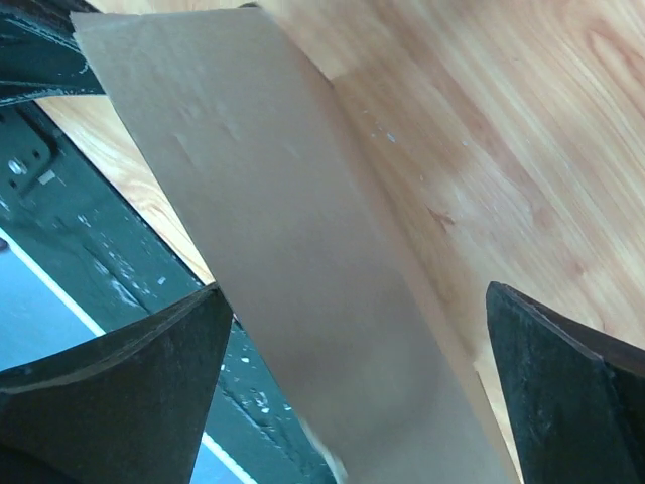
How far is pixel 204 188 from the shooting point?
124 mm

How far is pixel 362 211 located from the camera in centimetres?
15.0

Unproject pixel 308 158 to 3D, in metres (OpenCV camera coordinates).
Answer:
(-0.004, -0.027, 0.143)

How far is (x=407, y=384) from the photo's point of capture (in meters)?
0.15

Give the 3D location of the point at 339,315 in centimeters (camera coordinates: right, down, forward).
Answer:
(0.6, 2.3, 13.8)

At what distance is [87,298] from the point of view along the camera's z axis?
16.89 inches

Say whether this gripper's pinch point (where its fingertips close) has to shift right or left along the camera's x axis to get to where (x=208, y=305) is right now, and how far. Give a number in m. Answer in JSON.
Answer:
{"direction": "left", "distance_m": 0.039}

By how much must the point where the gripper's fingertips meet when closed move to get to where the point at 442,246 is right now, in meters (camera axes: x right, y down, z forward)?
(0.089, -0.014, 0.188)

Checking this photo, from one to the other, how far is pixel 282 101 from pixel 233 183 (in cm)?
3.4

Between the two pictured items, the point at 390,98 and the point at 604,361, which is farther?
the point at 390,98

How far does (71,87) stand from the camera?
0.14 m

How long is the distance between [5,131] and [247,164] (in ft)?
1.19

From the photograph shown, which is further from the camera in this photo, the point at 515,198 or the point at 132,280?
the point at 132,280

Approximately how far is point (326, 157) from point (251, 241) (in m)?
0.04

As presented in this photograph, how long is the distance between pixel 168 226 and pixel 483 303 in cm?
27.7

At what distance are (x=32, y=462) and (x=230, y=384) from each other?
380 mm

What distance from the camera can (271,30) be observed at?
0.14 metres

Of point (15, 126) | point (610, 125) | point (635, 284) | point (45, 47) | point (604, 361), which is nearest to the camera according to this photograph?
point (604, 361)

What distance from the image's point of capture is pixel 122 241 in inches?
15.92

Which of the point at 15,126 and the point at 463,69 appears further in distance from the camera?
the point at 15,126

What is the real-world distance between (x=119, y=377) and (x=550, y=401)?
0.09m

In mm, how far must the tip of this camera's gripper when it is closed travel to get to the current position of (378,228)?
26

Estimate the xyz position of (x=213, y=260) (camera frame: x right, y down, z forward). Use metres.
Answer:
(-0.030, 0.005, 0.122)

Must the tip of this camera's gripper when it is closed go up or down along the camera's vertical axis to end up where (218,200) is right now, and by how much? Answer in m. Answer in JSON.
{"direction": "up", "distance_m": 0.029}

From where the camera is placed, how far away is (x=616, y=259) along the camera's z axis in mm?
308

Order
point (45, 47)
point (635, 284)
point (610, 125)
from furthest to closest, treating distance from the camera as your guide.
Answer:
point (635, 284) → point (610, 125) → point (45, 47)

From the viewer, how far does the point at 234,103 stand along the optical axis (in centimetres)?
13.2
